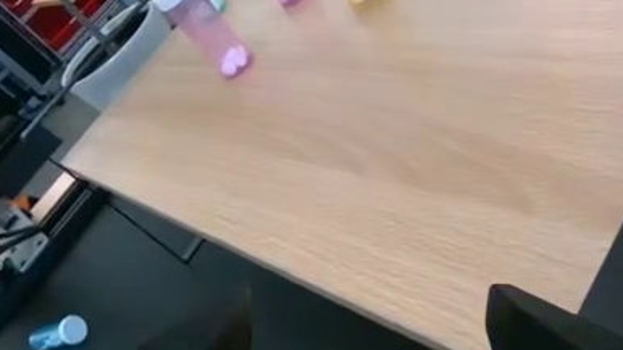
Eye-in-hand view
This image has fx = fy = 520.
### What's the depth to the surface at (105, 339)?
Its depth is about 48.5 cm.

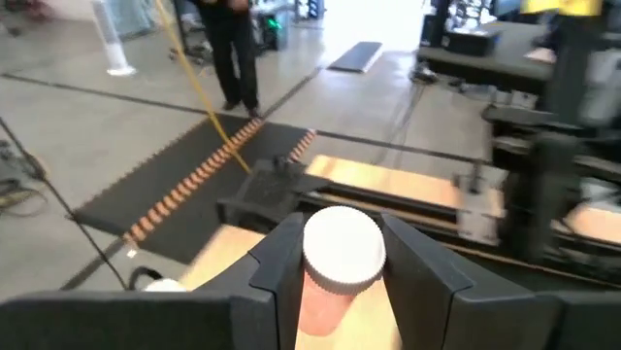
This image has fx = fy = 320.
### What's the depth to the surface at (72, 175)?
Its depth is about 207.8 cm.

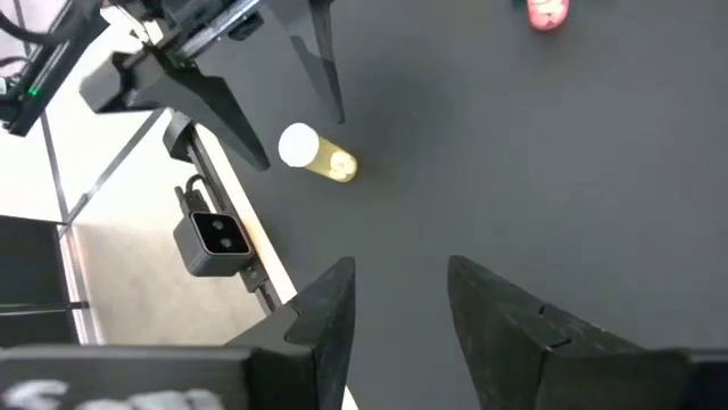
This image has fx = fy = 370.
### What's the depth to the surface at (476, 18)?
Its depth is about 25.1 cm.

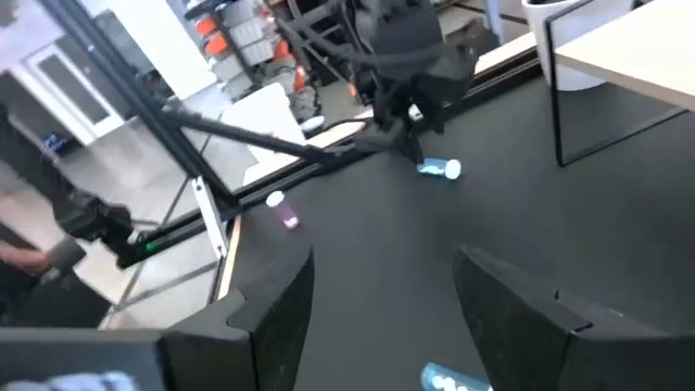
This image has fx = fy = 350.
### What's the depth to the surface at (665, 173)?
Its depth is about 36.3 cm.

